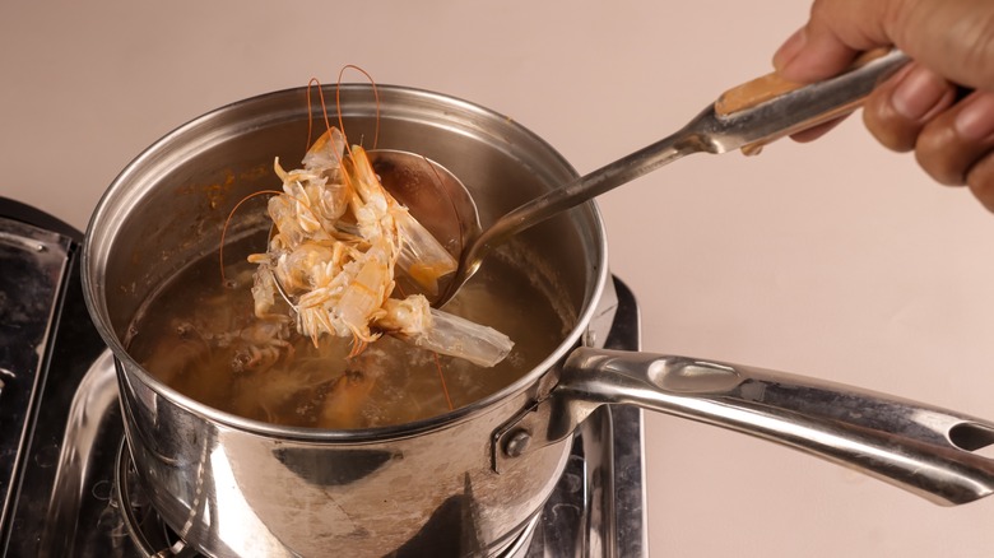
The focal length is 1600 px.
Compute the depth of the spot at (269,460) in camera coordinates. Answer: 57.6 centimeters.
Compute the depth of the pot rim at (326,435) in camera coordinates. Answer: 55.4 centimeters.
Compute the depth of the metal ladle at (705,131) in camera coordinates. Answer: 58.1 centimeters.
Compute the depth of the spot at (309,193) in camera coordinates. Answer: 69.9 centimeters.
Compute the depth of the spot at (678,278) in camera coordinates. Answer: 85.8 centimeters.
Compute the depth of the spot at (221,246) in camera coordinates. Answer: 77.7 centimeters.
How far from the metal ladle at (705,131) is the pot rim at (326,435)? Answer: 17.4 centimeters.
